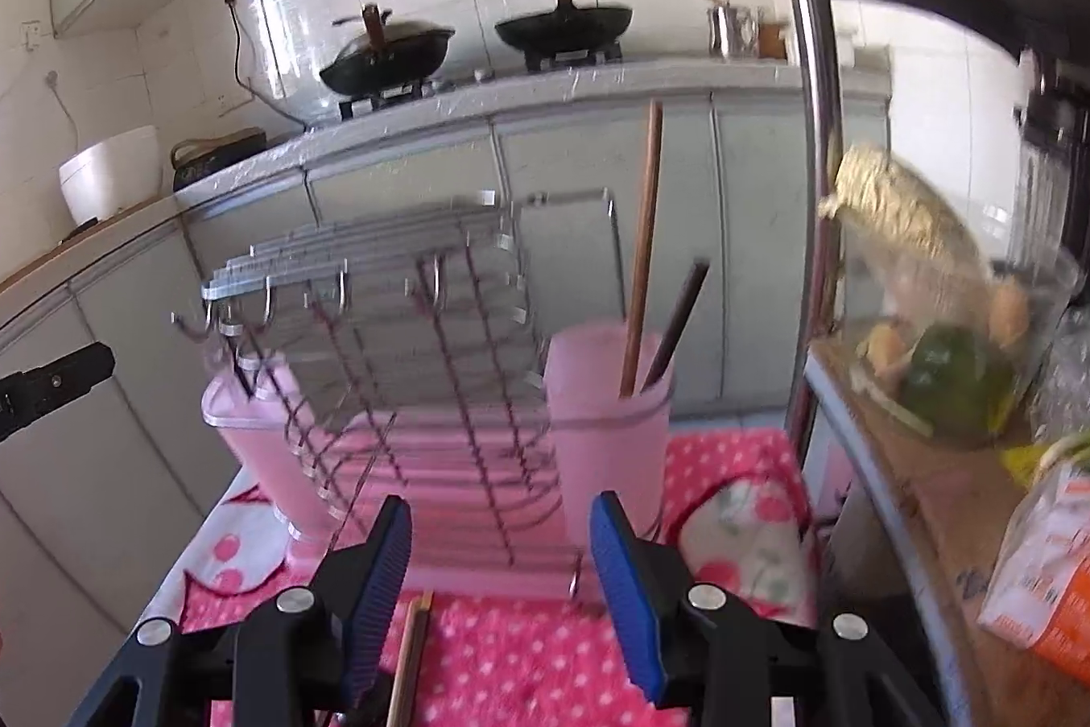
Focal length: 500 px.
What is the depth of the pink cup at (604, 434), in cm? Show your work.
True size ≈ 5.4 cm
Edges: (550, 440), (668, 429)
Size in pixels = √((668 − 550)² + (440 − 429)²) = 119 px
Distance = focal length × true size ÷ size in pixels = 500 × 5.4 ÷ 119 = 22.7 cm
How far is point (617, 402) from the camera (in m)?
0.200
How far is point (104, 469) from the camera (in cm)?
72.5
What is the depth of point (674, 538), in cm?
32.0
